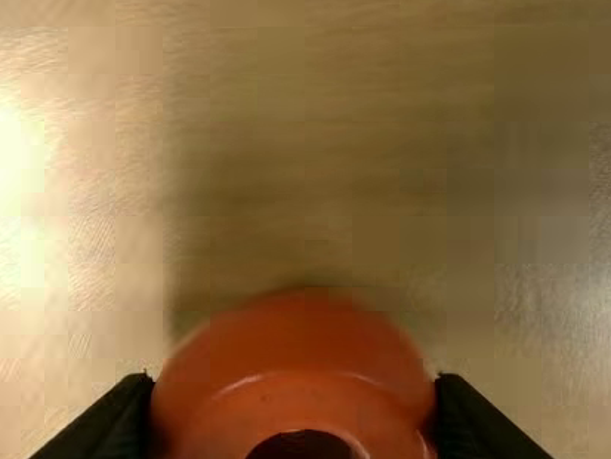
Prompt: Could you work out the distance between the surface at column 127, row 399 and the surface at column 355, row 255? Round it.
Response: 4 centimetres

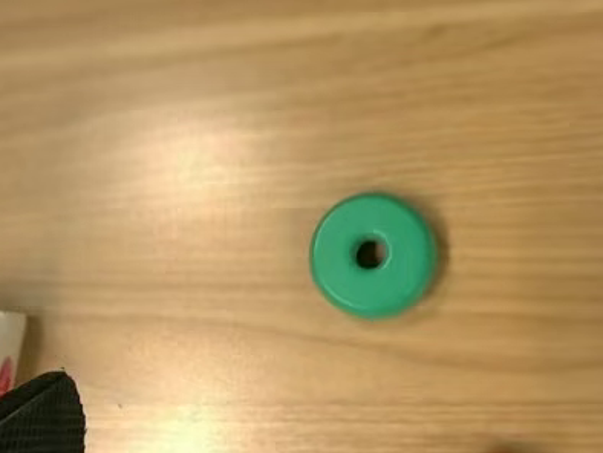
Prompt: Could you work out the distance between the surface at column 579, row 233 and the surface at column 335, row 256? Round it.
Response: 11 centimetres

